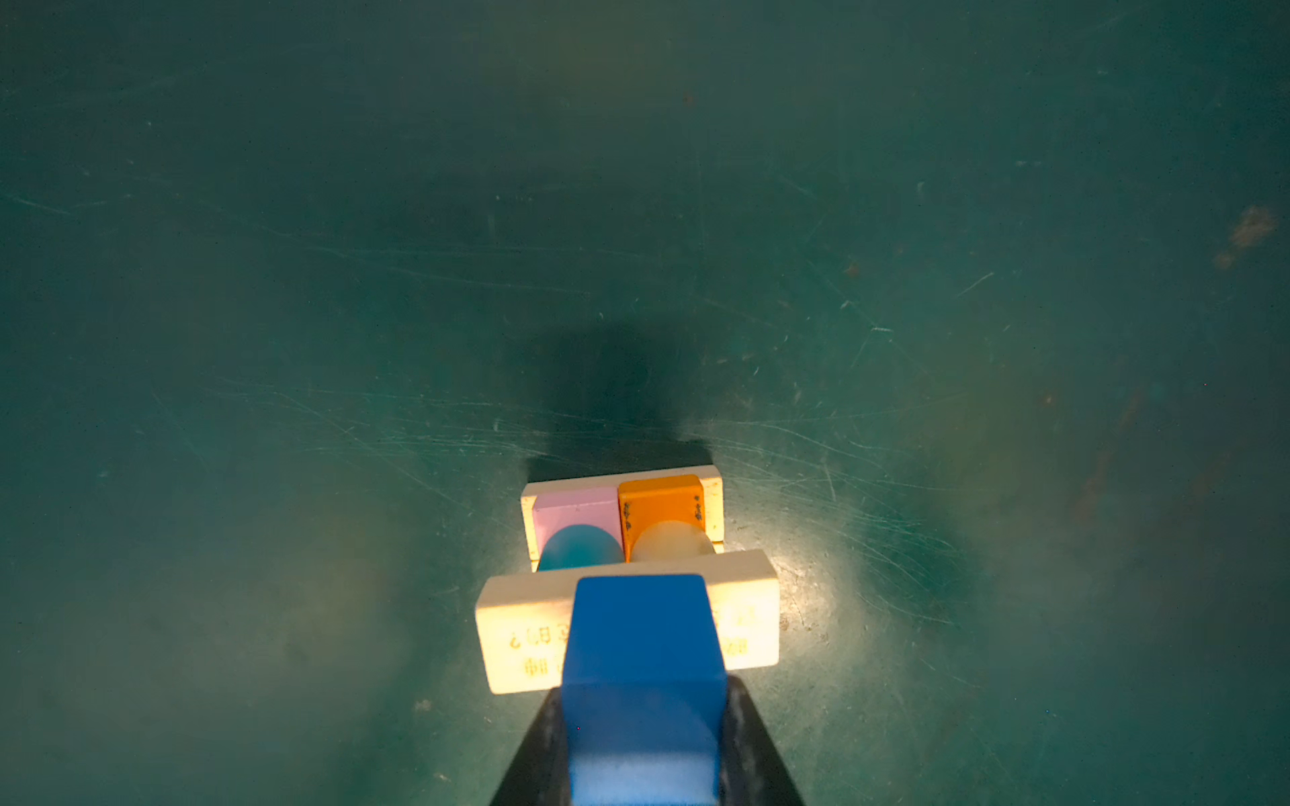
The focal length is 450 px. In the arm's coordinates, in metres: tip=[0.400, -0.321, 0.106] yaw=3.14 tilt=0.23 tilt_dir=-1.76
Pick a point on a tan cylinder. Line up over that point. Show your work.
Tan cylinder: at (669, 543)
Where the gripper would land: (633, 697)
Offset right in the picture ~ 0.014 m
Offset up in the picture ~ 0.006 m
Picture right, in the arm's axes = (cos(yaw), sin(yaw)) = (cos(3.14), sin(3.14)) = (-1.000, 0.002)
Picture up, in the arm's axes = (-sin(yaw), cos(yaw)) = (-0.002, -1.000)
Move = offset right * picture right + offset up * picture up = 0.014 * (-1.000, 0.002) + 0.006 * (-0.002, -1.000) = (-0.014, -0.006) m
Target = tip + move = (0.400, -0.321) + (-0.014, -0.006) = (0.386, -0.327) m
Length of the move = sqrt((-0.014)**2 + (-0.006)**2) = 0.015 m
Already lined up (within 0.02 m)? 0.015 < 0.02, so yes
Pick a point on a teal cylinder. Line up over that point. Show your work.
Teal cylinder: at (580, 547)
Where the gripper would land: (633, 697)
Offset right in the picture ~ -0.015 m
Offset up in the picture ~ 0.004 m
Picture right, in the arm's axes = (cos(yaw), sin(yaw)) = (cos(3.14), sin(3.14)) = (-1.000, 0.002)
Picture up, in the arm's axes = (-sin(yaw), cos(yaw)) = (-0.002, -1.000)
Move = offset right * picture right + offset up * picture up = -0.015 * (-1.000, 0.002) + 0.004 * (-0.002, -1.000) = (0.015, -0.004) m
Target = tip + move = (0.400, -0.321) + (0.015, -0.004) = (0.415, -0.325) m
Length of the move = sqrt(0.015**2 + (-0.004)**2) = 0.016 m
Already lined up (within 0.02 m)? 0.016 < 0.02, so yes
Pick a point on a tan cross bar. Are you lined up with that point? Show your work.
Tan cross bar: at (519, 629)
Where the gripper would land: (633, 697)
Offset right in the picture ~ -0.028 m
Offset up in the picture ~ 0.001 m
Picture right, in the arm's axes = (cos(yaw), sin(yaw)) = (cos(3.14), sin(3.14)) = (-1.000, 0.002)
Picture up, in the arm's axes = (-sin(yaw), cos(yaw)) = (-0.002, -1.000)
Move = offset right * picture right + offset up * picture up = -0.028 * (-1.000, 0.002) + 0.001 * (-0.002, -1.000) = (0.028, -0.001) m
Target = tip + move = (0.400, -0.321) + (0.028, -0.001) = (0.428, -0.322) m
Length of the move = sqrt(0.028**2 + (-0.001)**2) = 0.028 m
Lined up (within 0.02 m)? 0.028 >= 0.02, so no
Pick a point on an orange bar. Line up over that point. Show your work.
Orange bar: at (660, 498)
Where the gripper would land: (633, 697)
Offset right in the picture ~ 0.012 m
Offset up in the picture ~ 0.014 m
Picture right, in the arm's axes = (cos(yaw), sin(yaw)) = (cos(3.14), sin(3.14)) = (-1.000, 0.002)
Picture up, in the arm's axes = (-sin(yaw), cos(yaw)) = (-0.002, -1.000)
Move = offset right * picture right + offset up * picture up = 0.012 * (-1.000, 0.002) + 0.014 * (-0.002, -1.000) = (-0.012, -0.014) m
Target = tip + move = (0.400, -0.321) + (-0.012, -0.014) = (0.388, -0.335) m
Length of the move = sqrt((-0.012)**2 + (-0.014)**2) = 0.018 m
Already lined up (within 0.02 m)? 0.018 < 0.02, so yes
